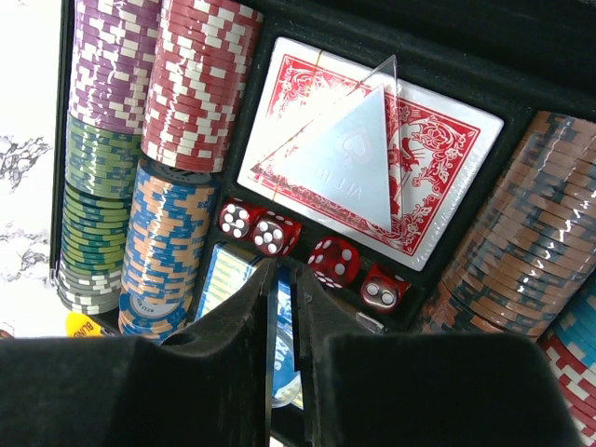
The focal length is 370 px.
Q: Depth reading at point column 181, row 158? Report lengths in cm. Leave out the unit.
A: 15.3
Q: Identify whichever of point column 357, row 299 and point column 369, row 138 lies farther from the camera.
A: point column 357, row 299
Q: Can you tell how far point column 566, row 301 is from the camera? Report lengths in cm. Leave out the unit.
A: 11.9
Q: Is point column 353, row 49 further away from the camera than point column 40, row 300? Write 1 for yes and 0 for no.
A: 0
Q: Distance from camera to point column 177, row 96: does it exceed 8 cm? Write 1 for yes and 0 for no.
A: 1
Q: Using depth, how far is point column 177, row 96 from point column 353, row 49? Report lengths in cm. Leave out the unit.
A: 7.0
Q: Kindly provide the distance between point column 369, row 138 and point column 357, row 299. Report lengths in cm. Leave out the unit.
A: 7.4
